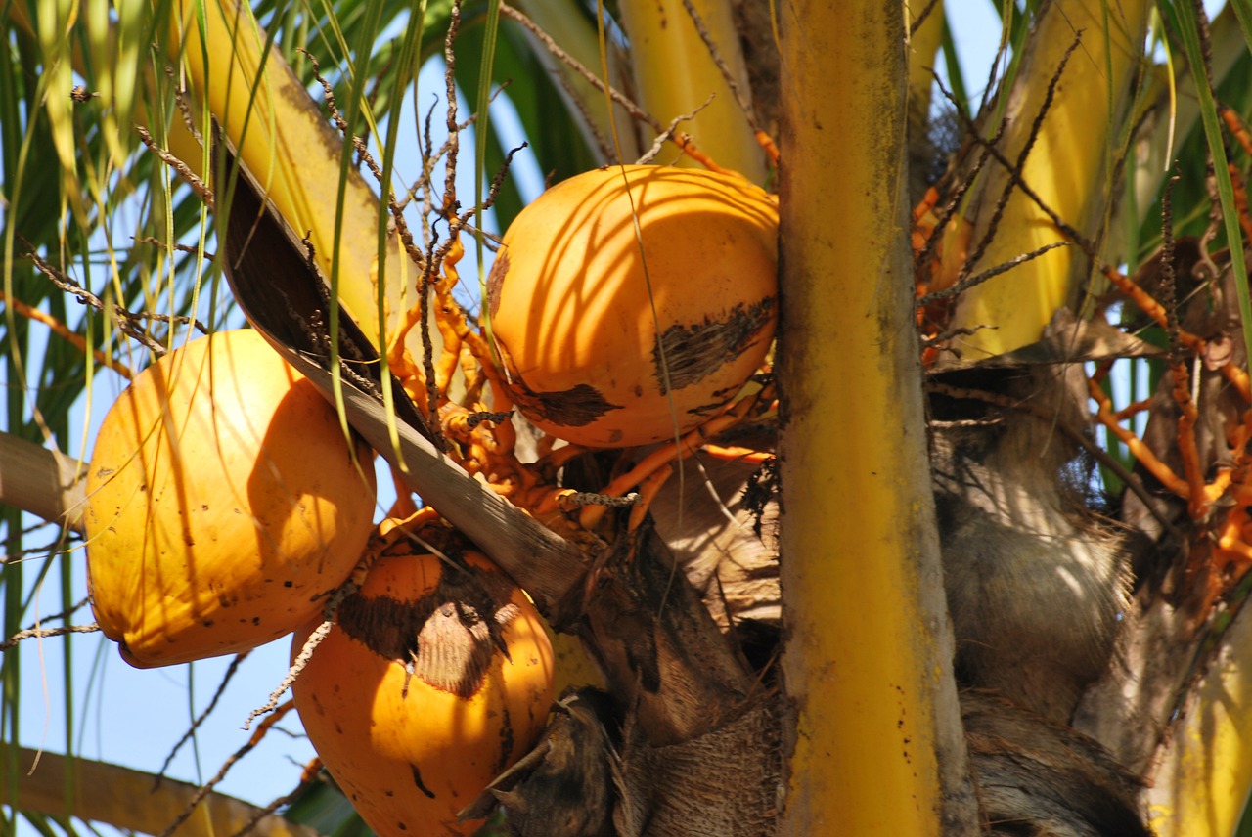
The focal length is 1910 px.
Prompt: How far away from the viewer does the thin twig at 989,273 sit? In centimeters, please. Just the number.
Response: 129.3

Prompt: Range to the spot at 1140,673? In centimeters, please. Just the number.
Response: 152.1

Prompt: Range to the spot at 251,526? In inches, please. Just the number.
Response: 47.8

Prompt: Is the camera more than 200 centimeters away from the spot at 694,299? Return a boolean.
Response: false

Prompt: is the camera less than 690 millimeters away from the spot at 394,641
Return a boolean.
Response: false

